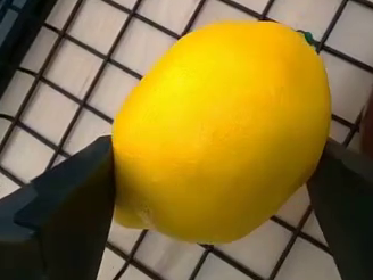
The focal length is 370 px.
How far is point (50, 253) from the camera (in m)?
0.063
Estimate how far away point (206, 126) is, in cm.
7.9
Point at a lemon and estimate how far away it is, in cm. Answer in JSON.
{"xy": [218, 132], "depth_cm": 7.8}
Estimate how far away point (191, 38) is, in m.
0.091
